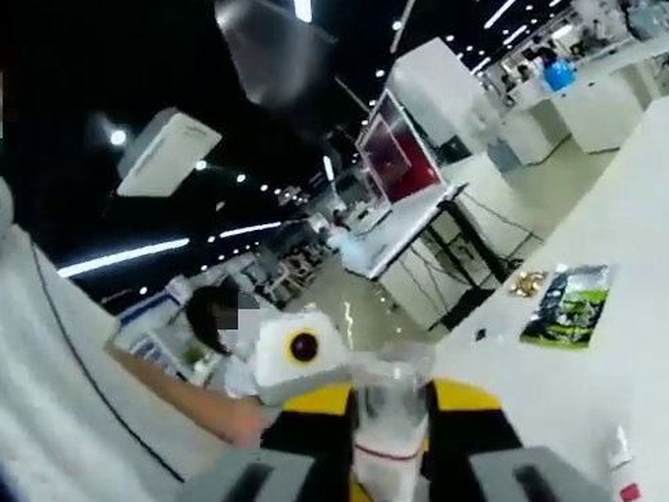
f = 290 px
Work out how far point (613, 352) is from the camera's viewpoint.
=> 18 centimetres
Tell me the distance from the camera to point (543, 218).
=> 192 centimetres
How much distance separates the camera from point (430, 115)?
=> 429 centimetres
Checking: how far is point (171, 157) from my camera right now?
=> 246 centimetres
Tell me the distance from the camera to point (516, 404).
=> 24 centimetres
Guess how far point (497, 77) is from the lens.
=> 411 centimetres
What is the distance between the camera and point (375, 367)?
=> 10 centimetres
